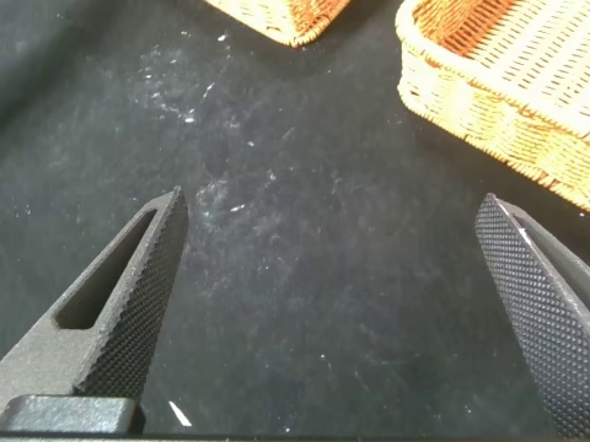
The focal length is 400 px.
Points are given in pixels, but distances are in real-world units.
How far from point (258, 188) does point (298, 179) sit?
32 mm

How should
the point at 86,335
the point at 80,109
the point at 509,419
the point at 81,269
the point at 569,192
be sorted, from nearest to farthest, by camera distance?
the point at 86,335 → the point at 509,419 → the point at 569,192 → the point at 81,269 → the point at 80,109

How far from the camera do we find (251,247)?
0.30 meters

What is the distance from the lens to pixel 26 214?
36.7 cm

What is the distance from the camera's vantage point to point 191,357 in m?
0.28

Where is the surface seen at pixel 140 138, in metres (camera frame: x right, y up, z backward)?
(-0.139, 0.075, -0.363)

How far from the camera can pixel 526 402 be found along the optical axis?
8.56 inches

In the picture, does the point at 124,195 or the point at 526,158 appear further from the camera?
the point at 124,195

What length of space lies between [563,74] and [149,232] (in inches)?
11.88

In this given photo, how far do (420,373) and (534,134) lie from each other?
0.511 feet

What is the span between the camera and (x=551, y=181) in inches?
9.68

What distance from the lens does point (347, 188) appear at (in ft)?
0.96

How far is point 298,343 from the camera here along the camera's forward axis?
0.26 meters

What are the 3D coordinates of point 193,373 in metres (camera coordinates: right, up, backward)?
(-0.070, -0.106, -0.276)

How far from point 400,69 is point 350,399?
246mm

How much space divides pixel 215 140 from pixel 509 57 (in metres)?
0.24

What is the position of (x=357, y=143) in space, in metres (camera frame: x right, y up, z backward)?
(0.047, 0.059, -0.302)

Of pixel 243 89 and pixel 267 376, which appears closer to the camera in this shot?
pixel 267 376

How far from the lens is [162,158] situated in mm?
347

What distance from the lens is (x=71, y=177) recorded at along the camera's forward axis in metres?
0.37

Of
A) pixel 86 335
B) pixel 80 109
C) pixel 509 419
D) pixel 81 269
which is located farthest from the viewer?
pixel 80 109

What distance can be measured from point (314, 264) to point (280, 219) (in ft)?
0.14

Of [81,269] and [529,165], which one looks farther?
[81,269]
